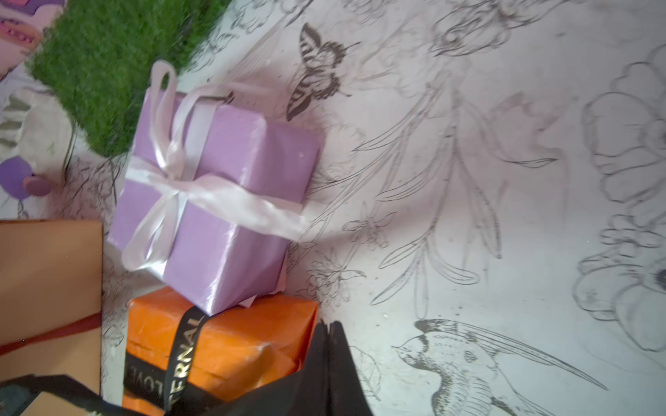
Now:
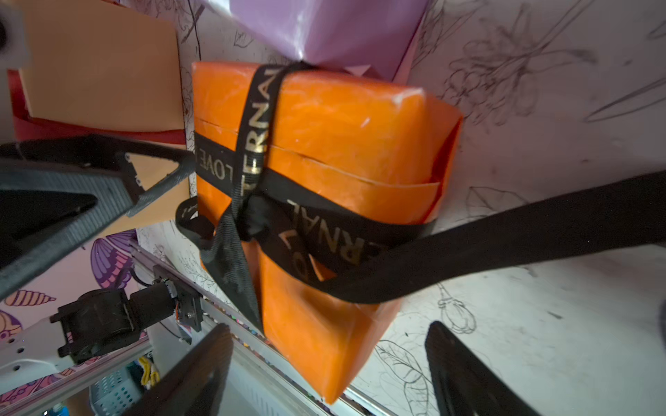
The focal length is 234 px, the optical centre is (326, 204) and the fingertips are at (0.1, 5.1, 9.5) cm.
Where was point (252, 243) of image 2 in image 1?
out of view
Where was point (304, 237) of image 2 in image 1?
out of view
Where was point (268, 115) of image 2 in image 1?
[191, 354]
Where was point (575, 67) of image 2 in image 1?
[359, 278]
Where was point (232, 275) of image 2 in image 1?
out of view
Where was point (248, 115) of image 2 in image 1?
[177, 351]
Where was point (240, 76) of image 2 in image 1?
[170, 319]
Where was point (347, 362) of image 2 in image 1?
out of view
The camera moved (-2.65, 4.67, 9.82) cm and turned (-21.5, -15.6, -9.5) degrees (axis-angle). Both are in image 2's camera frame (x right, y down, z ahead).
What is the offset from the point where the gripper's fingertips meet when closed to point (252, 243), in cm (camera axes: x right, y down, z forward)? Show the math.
Same point in image 1: out of view, so can't triangulate
Estimated depth ≈ 12.2 cm
Right of the camera = (x - centre x) × depth / focal length = (252 - 326) × 12.2 / 234 = -3.9 cm
Down from the camera = (y - centre y) × depth / focal length = (243 - 204) × 12.2 / 234 = 2.0 cm
Offset = (right, down, depth) - fingertips = (-3.9, 2.0, 12.2) - (0.1, 5.1, 9.5) = (-4.0, -3.1, 2.7) cm
Would the fingertips close on that exact spot? no
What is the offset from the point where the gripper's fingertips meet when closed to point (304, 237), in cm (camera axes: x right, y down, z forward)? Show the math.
Same point in image 1: out of view, so can't triangulate
Estimated depth ≈ 10.0 cm
Right of the camera = (x - centre x) × depth / focal length = (304 - 326) × 10.0 / 234 = -0.9 cm
Down from the camera = (y - centre y) × depth / focal length = (237 - 204) × 10.0 / 234 = 1.4 cm
Offset = (right, down, depth) - fingertips = (-0.9, 1.4, 10.0) - (0.1, 5.1, 9.5) = (-1.0, -3.7, 0.5) cm
Would the fingertips close on that exact spot? no
